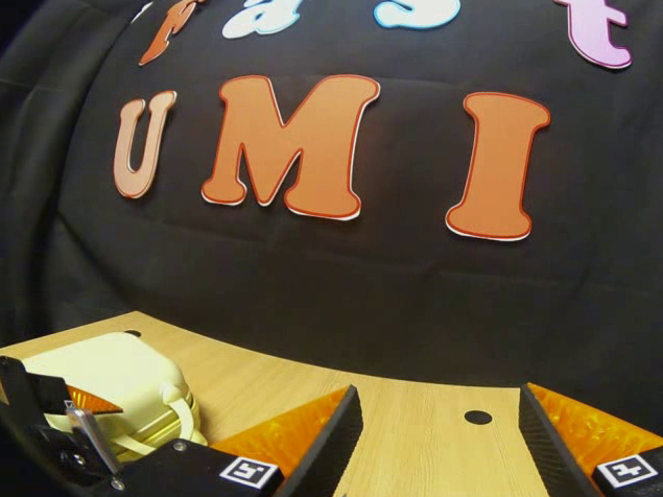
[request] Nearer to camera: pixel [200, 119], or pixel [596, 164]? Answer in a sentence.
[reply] Pixel [596, 164] is closer.
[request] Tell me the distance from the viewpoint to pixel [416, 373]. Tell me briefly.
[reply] 63.9 cm.
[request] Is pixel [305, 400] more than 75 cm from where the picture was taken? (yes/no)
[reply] No
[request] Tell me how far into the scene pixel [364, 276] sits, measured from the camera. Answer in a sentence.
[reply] The depth is 62.2 cm.
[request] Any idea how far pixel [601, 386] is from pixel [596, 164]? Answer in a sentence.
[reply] That's roughly 52.9 cm.
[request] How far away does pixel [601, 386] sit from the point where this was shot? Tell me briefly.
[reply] Around 50.3 cm.
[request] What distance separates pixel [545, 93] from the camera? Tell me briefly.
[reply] 45.6 cm or so.
